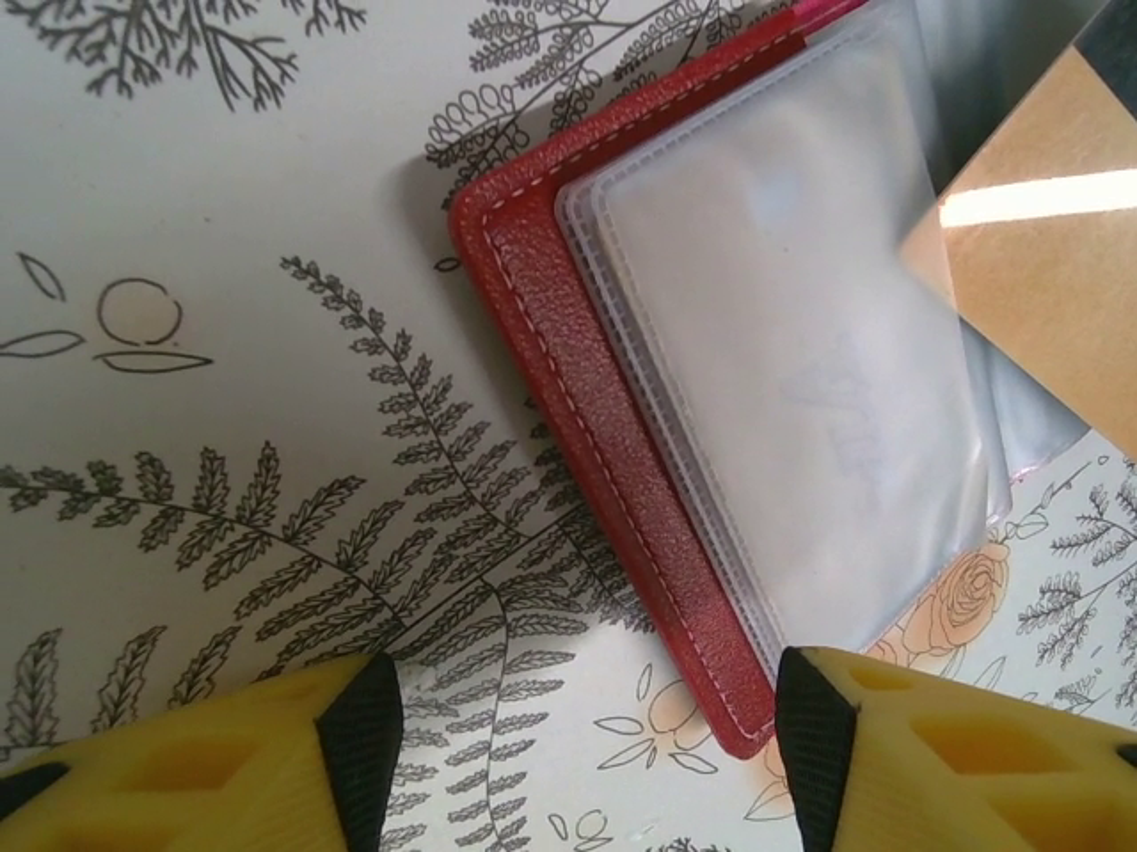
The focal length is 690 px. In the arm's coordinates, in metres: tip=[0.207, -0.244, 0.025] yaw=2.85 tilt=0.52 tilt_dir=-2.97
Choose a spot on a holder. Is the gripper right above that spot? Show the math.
Holder: at (604, 464)
Going straight down, the gripper lands at: (548, 637)
Offset right in the picture ≈ 0.006 m
Offset up in the picture ≈ 0.028 m
Picture right, in the arm's axes = (cos(yaw), sin(yaw)) = (cos(2.85), sin(2.85)) = (-0.958, 0.287)
Picture up, in the arm's axes = (-sin(yaw), cos(yaw)) = (-0.287, -0.958)
Move = offset right * picture right + offset up * picture up = 0.006 * (-0.958, 0.287) + 0.028 * (-0.287, -0.958) = (-0.014, -0.025) m
Target = tip + move = (0.207, -0.244) + (-0.014, -0.025) = (0.193, -0.269) m
Distance to move = sqrt((-0.014)^2 + (-0.025)^2) = 0.029 m
Lined up (within 0.02 m)? 0.029 >= 0.02, so no
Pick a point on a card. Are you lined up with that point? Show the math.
Card: at (1049, 267)
Going straight down, the gripper lands at: (548, 637)
Offset right in the picture ≈ 0.082 m
Offset up in the picture ≈ 0.053 m
Picture right, in the arm's axes = (cos(yaw), sin(yaw)) = (cos(2.85), sin(2.85)) = (-0.958, 0.287)
Picture up, in the arm's axes = (-sin(yaw), cos(yaw)) = (-0.287, -0.958)
Move = offset right * picture right + offset up * picture up = 0.082 * (-0.958, 0.287) + 0.053 * (-0.287, -0.958) = (-0.094, -0.027) m
Target = tip + move = (0.207, -0.244) + (-0.094, -0.027) = (0.113, -0.271) m
Distance to move = sqrt((-0.094)^2 + (-0.027)^2) = 0.098 m
Lined up (within 0.02 m)? 0.098 >= 0.02, so no
